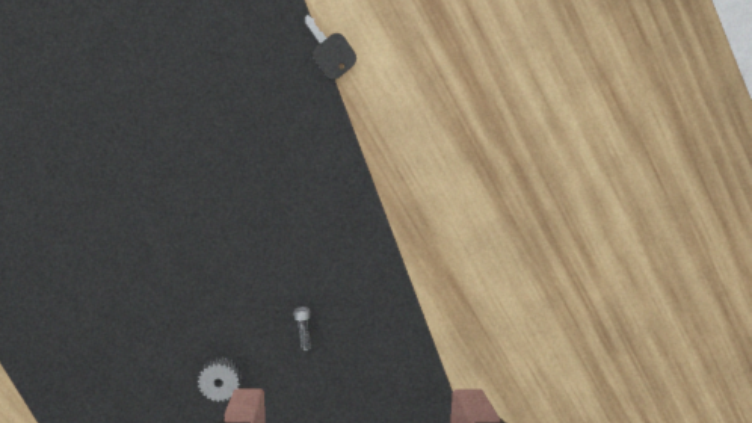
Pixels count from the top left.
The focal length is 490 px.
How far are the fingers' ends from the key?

10.2 inches

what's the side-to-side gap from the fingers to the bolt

Left 1.1 inches

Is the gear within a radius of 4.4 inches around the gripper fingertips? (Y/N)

N

